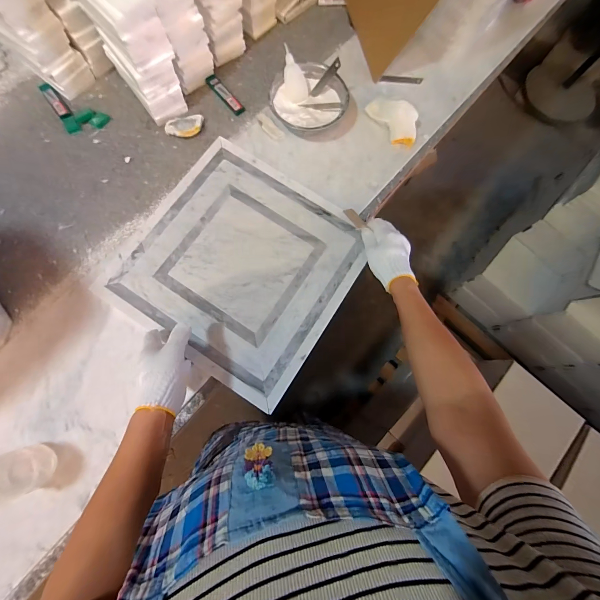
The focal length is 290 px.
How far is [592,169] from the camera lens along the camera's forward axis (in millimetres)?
999

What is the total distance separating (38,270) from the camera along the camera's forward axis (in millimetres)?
558

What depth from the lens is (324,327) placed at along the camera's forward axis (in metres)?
0.539

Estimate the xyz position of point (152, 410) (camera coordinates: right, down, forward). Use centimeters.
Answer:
(-18.3, 13.7, 36.5)

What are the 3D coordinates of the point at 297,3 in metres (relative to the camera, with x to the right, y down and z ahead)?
(-0.005, -0.709, 0.706)

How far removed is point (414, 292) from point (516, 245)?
0.876m

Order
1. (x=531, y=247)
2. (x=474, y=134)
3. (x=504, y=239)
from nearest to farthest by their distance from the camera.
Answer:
(x=531, y=247)
(x=504, y=239)
(x=474, y=134)

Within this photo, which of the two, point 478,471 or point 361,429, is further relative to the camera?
point 361,429

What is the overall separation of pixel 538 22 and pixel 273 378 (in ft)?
3.687

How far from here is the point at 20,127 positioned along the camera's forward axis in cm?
62.9

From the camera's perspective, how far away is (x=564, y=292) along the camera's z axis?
954 mm

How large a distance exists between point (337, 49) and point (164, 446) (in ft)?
2.924

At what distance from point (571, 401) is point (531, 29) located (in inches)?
50.45

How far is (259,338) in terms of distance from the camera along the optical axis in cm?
52.7

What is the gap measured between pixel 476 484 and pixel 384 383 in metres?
0.983

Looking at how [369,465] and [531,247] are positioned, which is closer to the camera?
[369,465]

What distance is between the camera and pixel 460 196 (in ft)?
5.307

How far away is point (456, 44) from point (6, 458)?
119.3cm

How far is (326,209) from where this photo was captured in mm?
600

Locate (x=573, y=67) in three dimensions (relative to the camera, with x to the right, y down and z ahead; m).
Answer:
(1.609, -1.368, 1.735)

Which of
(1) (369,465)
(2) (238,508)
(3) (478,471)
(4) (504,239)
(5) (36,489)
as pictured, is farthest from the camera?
(4) (504,239)

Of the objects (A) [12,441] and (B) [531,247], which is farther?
(B) [531,247]

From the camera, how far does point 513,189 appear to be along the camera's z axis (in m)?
1.589
